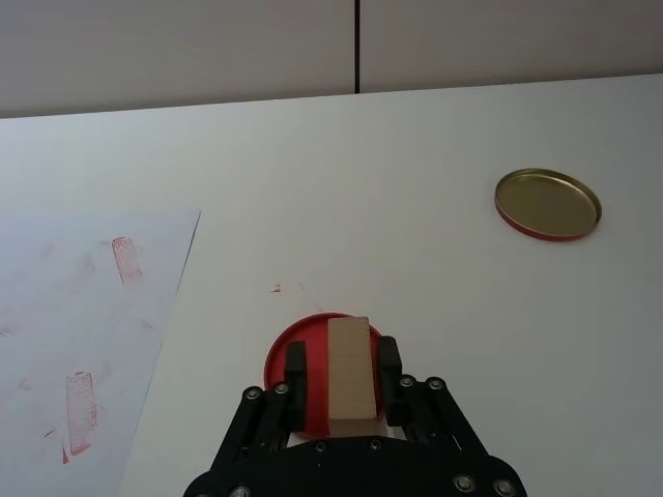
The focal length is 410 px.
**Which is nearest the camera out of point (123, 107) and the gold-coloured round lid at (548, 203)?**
gold-coloured round lid at (548, 203)

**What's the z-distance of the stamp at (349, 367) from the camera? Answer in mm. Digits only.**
163

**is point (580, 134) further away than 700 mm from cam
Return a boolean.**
false

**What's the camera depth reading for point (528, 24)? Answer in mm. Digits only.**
353

